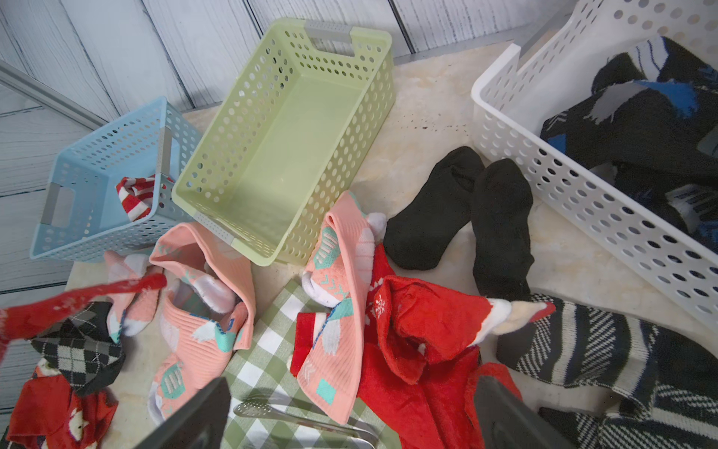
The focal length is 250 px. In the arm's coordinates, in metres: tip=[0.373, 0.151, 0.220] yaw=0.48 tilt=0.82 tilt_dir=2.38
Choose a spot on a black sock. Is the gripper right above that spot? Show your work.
Black sock: at (422, 229)
Where the gripper would land: (411, 345)
Gap right in the picture: about 0.017 m
Gap up in the picture: about 0.117 m
Picture right, in the arm's axes = (cos(yaw), sin(yaw)) = (cos(0.48), sin(0.48)) = (0.887, 0.462)
Picture up, in the arm's axes = (-sin(yaw), cos(yaw)) = (-0.462, 0.887)
Move = gap right * picture right + gap up * picture up = 0.017 * (0.887, 0.462) + 0.117 * (-0.462, 0.887) = (-0.039, 0.112) m
Goal = tip + move = (0.373, 0.151) + (-0.039, 0.112) = (0.334, 0.263) m
Distance to move = sqrt((-0.039)^2 + 0.112^2) = 0.119 m
Lined up (within 0.02 m)? 0.119 >= 0.02, so no
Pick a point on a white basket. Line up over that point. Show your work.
White basket: at (517, 95)
Where the gripper would land: (411, 345)
Gap right in the picture: about 0.135 m
Gap up in the picture: about 0.257 m
Picture right, in the arm's axes = (cos(yaw), sin(yaw)) = (cos(0.48), sin(0.48)) = (0.887, 0.462)
Picture up, in the arm's axes = (-sin(yaw), cos(yaw)) = (-0.462, 0.887)
Move = gap right * picture right + gap up * picture up = 0.135 * (0.887, 0.462) + 0.257 * (-0.462, 0.887) = (0.001, 0.290) m
Goal = tip + move = (0.373, 0.151) + (0.001, 0.290) = (0.374, 0.441) m
Distance to move = sqrt(0.001^2 + 0.290^2) = 0.290 m
Lined up to begin with (within 0.02 m)? 0.290 >= 0.02, so no
